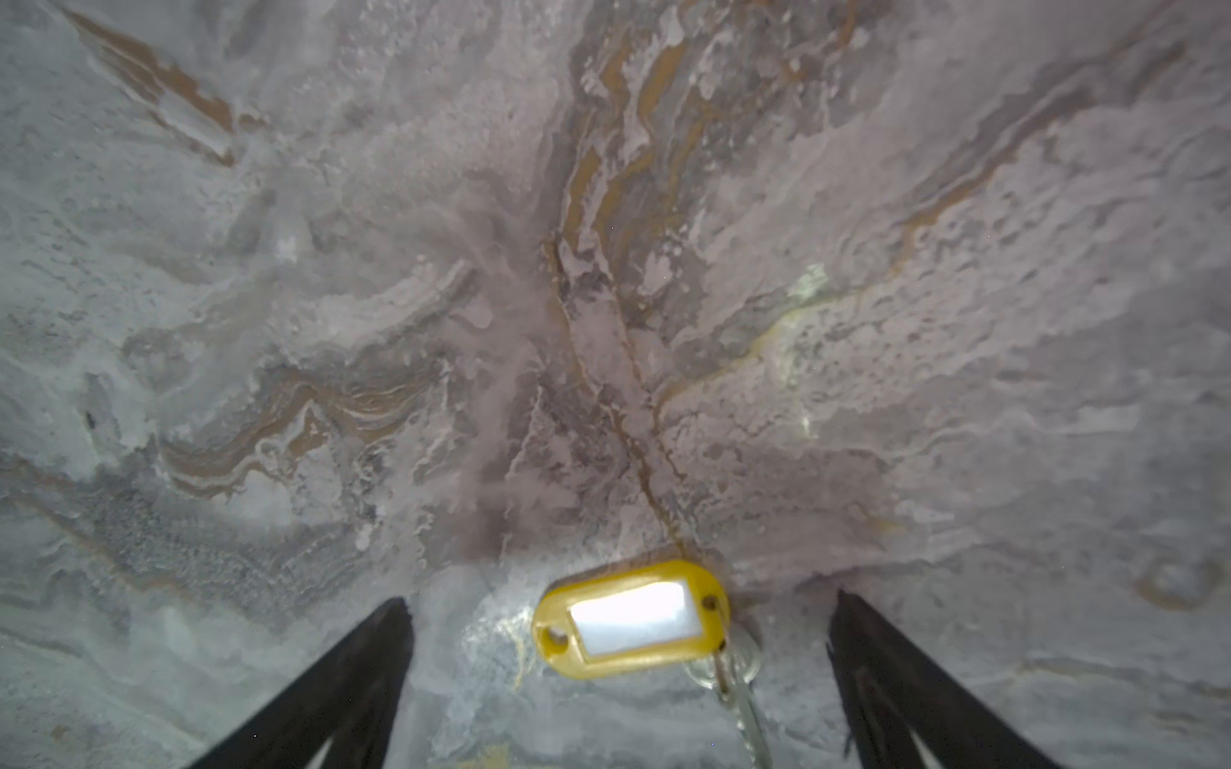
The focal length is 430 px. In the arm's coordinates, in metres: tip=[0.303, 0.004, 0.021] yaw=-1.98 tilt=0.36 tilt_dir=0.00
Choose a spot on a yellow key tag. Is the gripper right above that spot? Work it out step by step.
Yellow key tag: pixel (629, 619)
Going straight down, the gripper lands at: (619, 595)
Offset right in the image ≈ 0.002 m
Offset up in the image ≈ -0.006 m
Image right, in the arm's axes = (cos(yaw), sin(yaw)) = (cos(-1.98), sin(-1.98)) = (-0.398, -0.917)
Image up, in the arm's axes = (-sin(yaw), cos(yaw)) = (0.917, -0.398)
Move = offset right · image right + offset up · image up = 0.002 · (-0.398, -0.917) + (-0.006) · (0.917, -0.398) = (-0.006, 0.001) m
Target = tip + move = (0.303, 0.004) + (-0.006, 0.001) = (0.297, 0.005) m
Length of the move = √((-0.006)² + 0.001²) = 0.006 m
Lined up (within 0.02 m)? 0.006 < 0.02, so yes
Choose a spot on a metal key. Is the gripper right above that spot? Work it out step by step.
Metal key: pixel (739, 699)
Going straight down, the gripper lands at: (619, 595)
Offset right in the image ≈ 0.030 m
Offset up in the image ≈ -0.025 m
Image right, in the arm's axes = (cos(yaw), sin(yaw)) = (cos(-1.98), sin(-1.98)) = (-0.398, -0.917)
Image up, in the arm's axes = (-sin(yaw), cos(yaw)) = (0.917, -0.398)
Move = offset right · image right + offset up · image up = 0.030 · (-0.398, -0.917) + (-0.025) · (0.917, -0.398) = (-0.035, -0.018) m
Target = tip + move = (0.303, 0.004) + (-0.035, -0.018) = (0.268, -0.014) m
Length of the move = √((-0.035)² + (-0.018)²) = 0.039 m
Lined up (within 0.02 m)? 0.039 ≥ 0.02, so no
